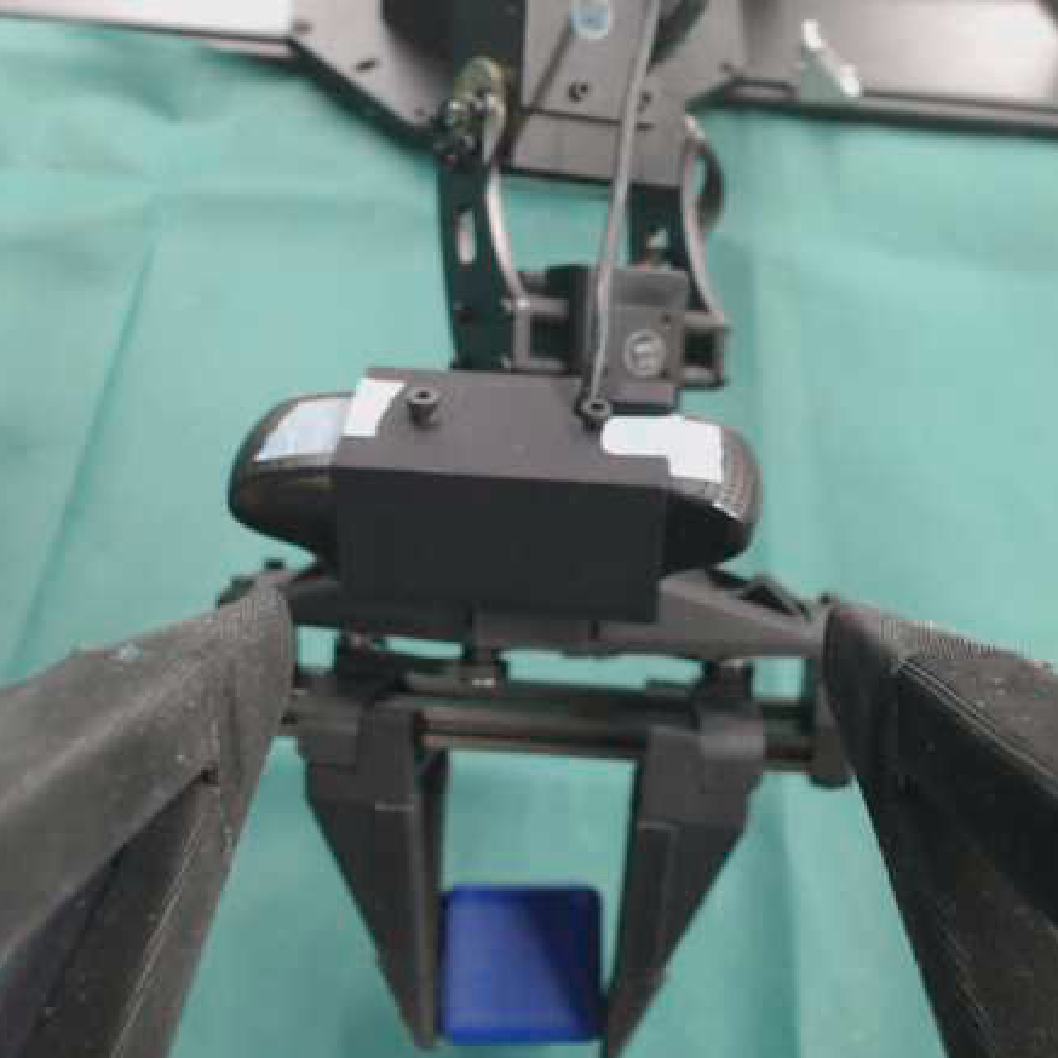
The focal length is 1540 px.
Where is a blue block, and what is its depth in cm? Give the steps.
Location: (524, 945)
Opposite edges: (521, 889), (521, 1042)
Span in pixels = 1042 − 889 = 153 px
Real span ≈ 3.3 cm
Depth = focal length × real span ÷ span in pixels = 1540 × 3.3 ÷ 153 = 33.2 cm
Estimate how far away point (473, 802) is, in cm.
45.6
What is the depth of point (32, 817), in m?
0.10
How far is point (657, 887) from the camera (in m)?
0.30
